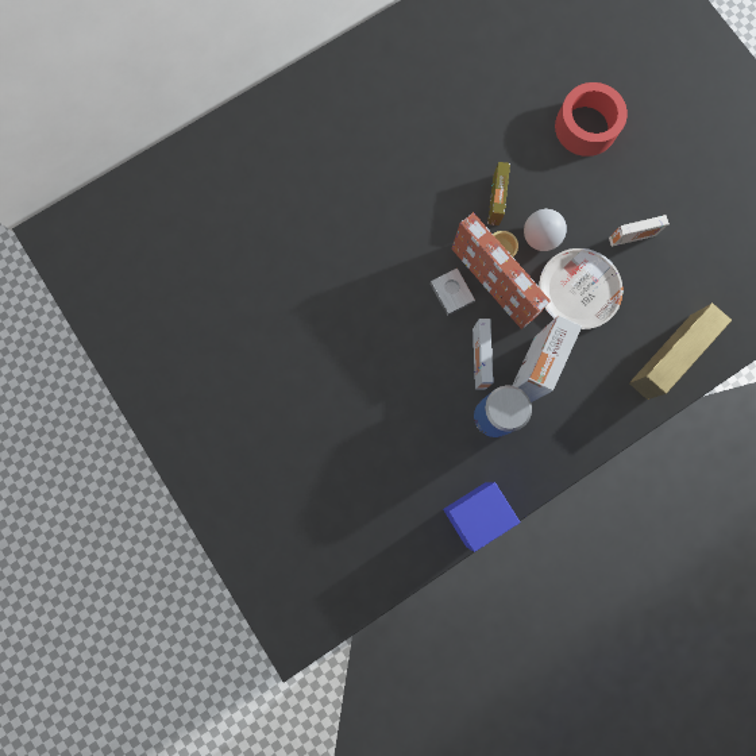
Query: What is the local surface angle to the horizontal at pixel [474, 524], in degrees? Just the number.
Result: 0
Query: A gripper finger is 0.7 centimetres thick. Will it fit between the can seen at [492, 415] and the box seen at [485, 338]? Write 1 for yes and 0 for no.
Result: 1
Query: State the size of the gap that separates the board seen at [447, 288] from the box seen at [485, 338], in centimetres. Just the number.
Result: 3.8
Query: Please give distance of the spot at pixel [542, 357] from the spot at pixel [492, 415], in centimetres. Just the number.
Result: 10.7
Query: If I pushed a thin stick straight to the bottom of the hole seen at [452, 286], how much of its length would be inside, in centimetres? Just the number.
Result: 1.1
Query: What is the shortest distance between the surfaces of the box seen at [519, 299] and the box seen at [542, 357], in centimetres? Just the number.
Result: 2.3
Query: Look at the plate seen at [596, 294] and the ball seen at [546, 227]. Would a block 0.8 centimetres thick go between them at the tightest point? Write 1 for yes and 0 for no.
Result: 1
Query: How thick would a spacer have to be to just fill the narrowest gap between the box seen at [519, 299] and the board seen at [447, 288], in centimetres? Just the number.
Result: 1.9
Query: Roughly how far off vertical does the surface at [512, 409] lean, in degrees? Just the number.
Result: 90
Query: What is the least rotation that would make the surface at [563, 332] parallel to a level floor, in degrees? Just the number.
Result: 0
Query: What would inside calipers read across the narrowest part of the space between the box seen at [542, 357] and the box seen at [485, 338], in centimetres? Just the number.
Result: 3.7
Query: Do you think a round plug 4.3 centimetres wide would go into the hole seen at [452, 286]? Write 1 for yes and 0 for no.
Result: 0
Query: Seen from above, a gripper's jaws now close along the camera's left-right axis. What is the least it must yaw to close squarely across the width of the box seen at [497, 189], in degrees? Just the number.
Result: 6
